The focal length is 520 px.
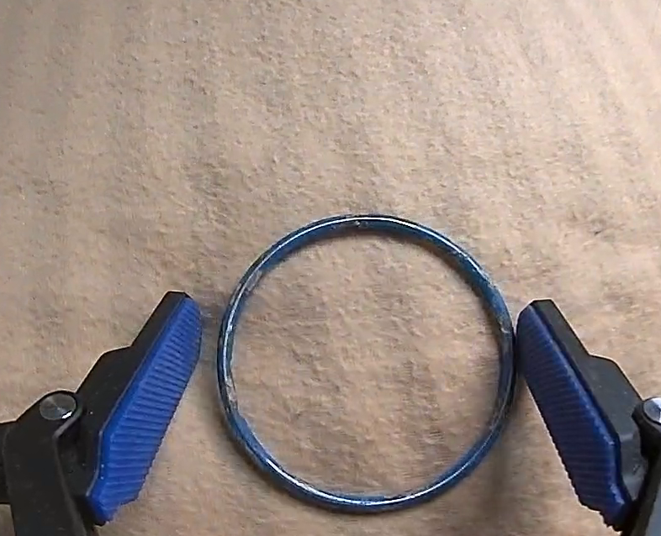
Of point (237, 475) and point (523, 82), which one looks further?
point (523, 82)

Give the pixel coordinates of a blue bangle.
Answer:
(364, 364)

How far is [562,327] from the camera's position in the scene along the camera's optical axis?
0.10 meters

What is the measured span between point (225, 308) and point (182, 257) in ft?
0.05

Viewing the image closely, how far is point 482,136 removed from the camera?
5.45 inches

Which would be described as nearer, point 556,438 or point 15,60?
point 556,438

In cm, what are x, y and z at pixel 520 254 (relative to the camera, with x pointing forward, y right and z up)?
(12.9, 4.9, 0.2)

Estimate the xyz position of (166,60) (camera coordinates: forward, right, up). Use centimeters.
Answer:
(13.7, -4.9, 5.9)

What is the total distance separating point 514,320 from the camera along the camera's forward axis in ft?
0.41

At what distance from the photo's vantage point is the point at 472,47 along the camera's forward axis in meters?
0.15

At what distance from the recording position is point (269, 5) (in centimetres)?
14.6

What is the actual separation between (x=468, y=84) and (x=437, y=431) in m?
0.10

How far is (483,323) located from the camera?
4.87 inches

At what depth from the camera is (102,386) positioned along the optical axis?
0.08 m

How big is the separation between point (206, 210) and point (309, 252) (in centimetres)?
2.8

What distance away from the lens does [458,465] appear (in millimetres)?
114

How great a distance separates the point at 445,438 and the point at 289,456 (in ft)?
0.12

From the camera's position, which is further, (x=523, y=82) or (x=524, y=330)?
(x=523, y=82)
